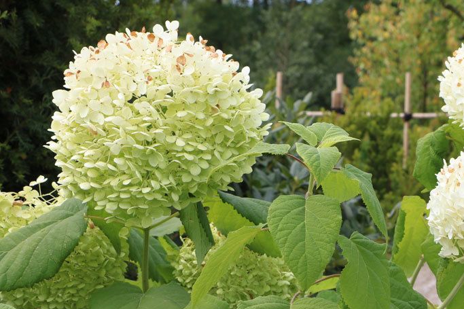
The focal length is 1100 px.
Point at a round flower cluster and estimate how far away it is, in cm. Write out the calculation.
Location: (153, 123)
Edge pixels: (49, 147), (259, 98)
Size in the image = √((259 − 49)² + (147 − 98)²) = 216 px
Real size ≈ 23.6 cm
Distance = focal length × real size ÷ size in the image = 1100 × 23.6 ÷ 216 = 120.2 cm
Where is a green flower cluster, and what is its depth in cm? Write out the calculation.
Location: (238, 276)
Edge pixels: (172, 261), (295, 284)
Size in the image = √((295 − 172)² + (284 − 261)²) = 125 px
Real size ≈ 15.1 cm
Distance = focal length × real size ÷ size in the image = 1100 × 15.1 ÷ 125 = 132.9 cm
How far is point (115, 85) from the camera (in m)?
1.192
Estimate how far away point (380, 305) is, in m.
1.124
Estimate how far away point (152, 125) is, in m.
1.205
